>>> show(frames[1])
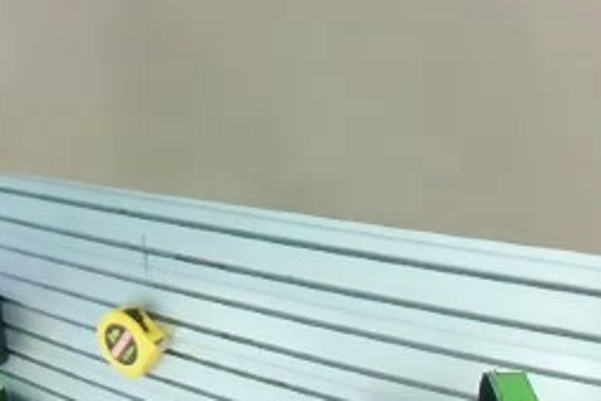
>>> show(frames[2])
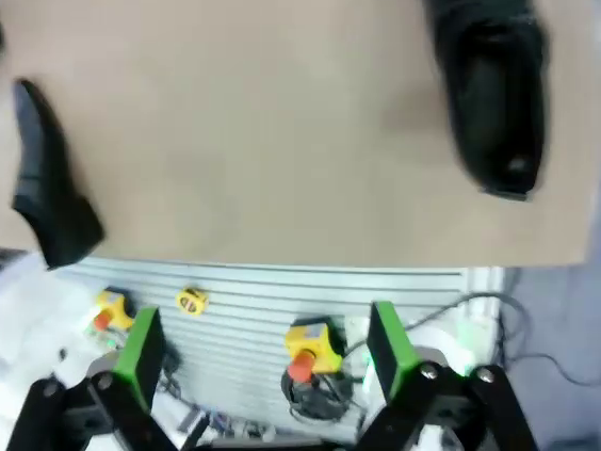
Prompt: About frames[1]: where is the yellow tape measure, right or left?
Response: left

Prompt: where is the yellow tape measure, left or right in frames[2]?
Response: left

